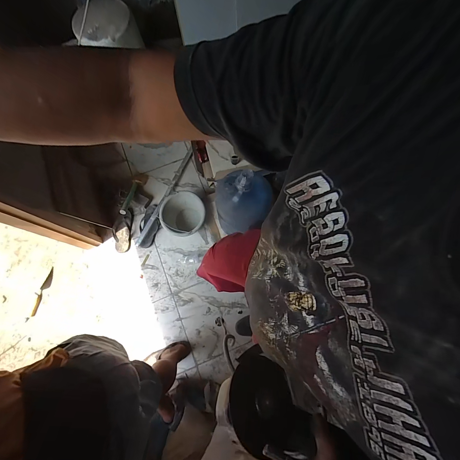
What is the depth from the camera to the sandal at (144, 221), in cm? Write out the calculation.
Opposite edges: (147, 207), (151, 245)
Actual size parallel to the image plane ~ 23.4 cm
Size in pixels = sqrt((151 - 147)**2 + (245 - 207)**2) = 38 px
Focal length ~ 250 px
Distance from the camera = focal length * actual size / size in pixels = 250 * 23.4 / 38 = 153.9 cm
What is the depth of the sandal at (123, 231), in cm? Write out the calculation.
Opposite edges: (127, 209), (124, 252)
Actual size parallel to the image plane ~ 26.9 cm
Size in pixels = sqrt((127 - 124)**2 + (252 - 209)**2) = 43 px
Distance from the camera = focal length * actual size / size in pixels = 250 * 26.9 / 43 = 156.4 cm
